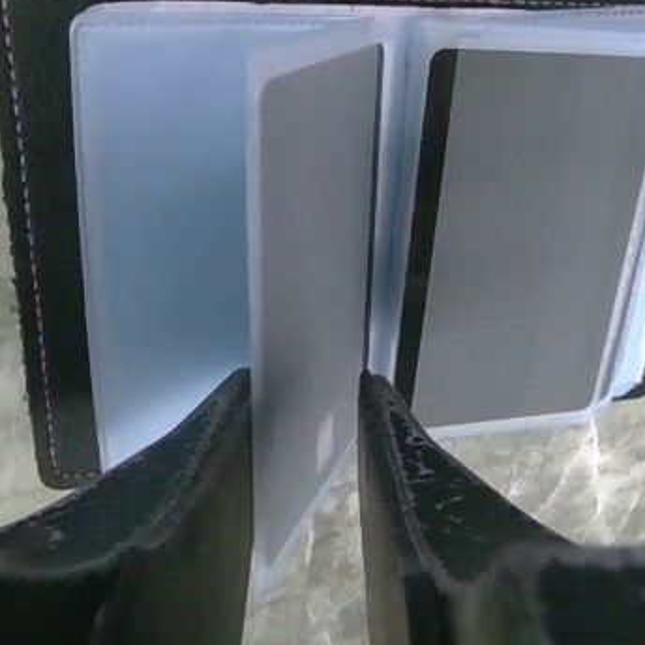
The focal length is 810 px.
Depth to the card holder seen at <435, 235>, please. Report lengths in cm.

16.9 cm

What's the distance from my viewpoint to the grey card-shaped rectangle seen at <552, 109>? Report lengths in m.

0.165 m

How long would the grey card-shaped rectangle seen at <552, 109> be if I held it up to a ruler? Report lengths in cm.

8.5 cm

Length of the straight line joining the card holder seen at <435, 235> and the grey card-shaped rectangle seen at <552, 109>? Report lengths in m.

0.035 m

